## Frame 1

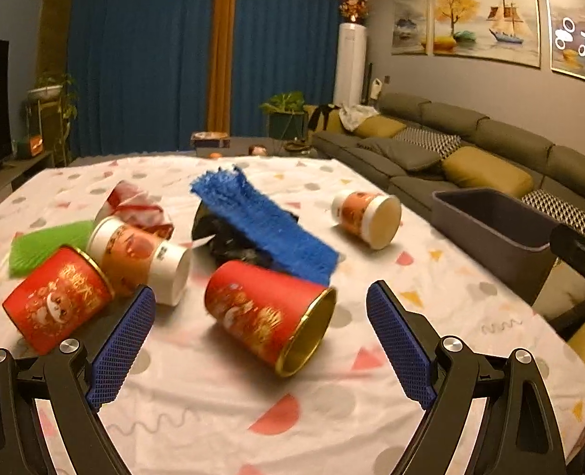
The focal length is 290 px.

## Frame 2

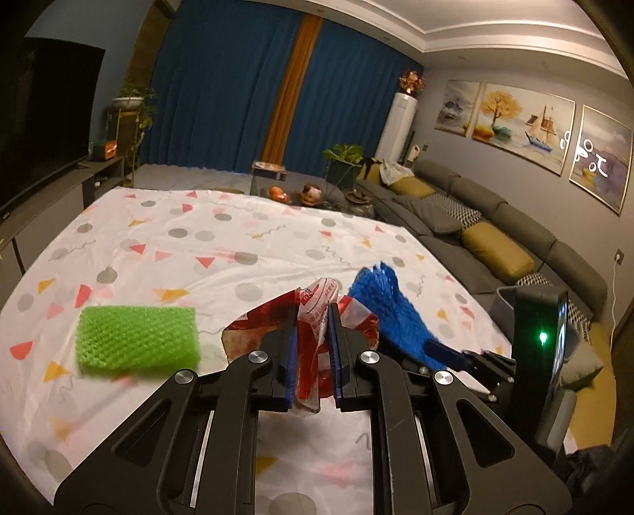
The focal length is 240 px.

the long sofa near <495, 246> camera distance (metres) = 1.456
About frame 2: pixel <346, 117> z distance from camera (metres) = 2.958
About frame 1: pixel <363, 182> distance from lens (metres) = 0.614
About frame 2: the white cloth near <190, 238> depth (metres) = 0.338
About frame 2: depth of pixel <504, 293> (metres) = 0.409
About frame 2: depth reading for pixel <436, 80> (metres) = 2.513
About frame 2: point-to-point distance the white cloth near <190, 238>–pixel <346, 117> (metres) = 3.264
